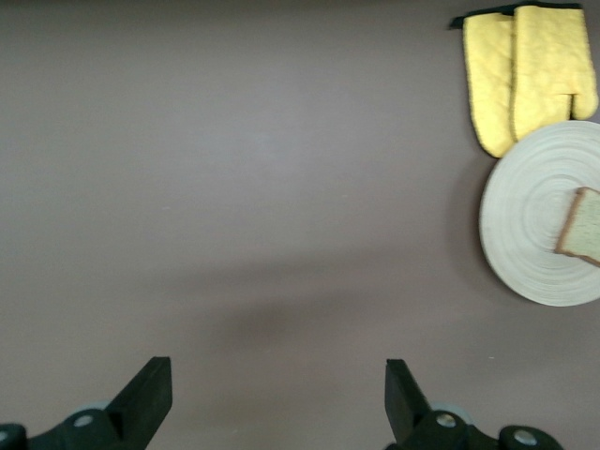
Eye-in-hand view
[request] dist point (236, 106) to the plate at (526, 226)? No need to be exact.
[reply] about 50 cm
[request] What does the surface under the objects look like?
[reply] It is a plain, smooth, greyish-brown surface with some soft shadows on it.
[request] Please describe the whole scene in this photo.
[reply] A pale round plate with a slice of bread on it sits at the right edge, partly out of view. Yellow quilted oven mitts with black trim lie just above it in the top right corner. The rest of the surface is mostly empty, and two dark gripper fingers show at the bottom.
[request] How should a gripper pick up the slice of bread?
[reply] It should hold the bread lightly by its crust edges, since squeezing hard would crush or tear it.
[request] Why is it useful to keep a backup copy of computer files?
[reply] A backup lets you recover your files if the originals are lost, damaged or deleted.
